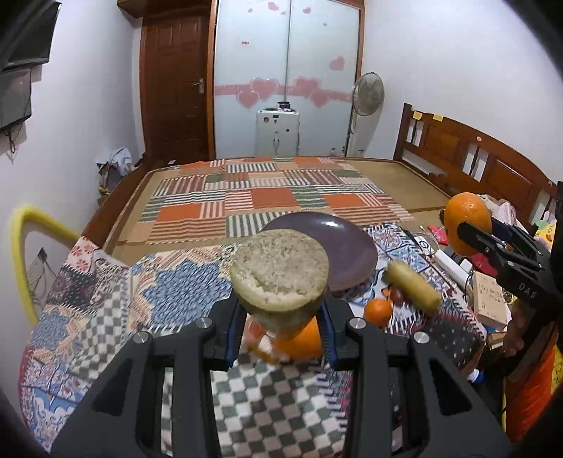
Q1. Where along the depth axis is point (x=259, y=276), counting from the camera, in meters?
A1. 0.082 meters.

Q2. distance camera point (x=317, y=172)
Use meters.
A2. 1.196 meters.

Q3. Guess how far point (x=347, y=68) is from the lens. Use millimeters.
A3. 1760 millimeters.

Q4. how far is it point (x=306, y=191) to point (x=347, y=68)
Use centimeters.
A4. 180.7 centimeters.

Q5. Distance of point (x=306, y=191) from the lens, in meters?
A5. 0.974 meters.

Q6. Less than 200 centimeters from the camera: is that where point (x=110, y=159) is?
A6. Yep.

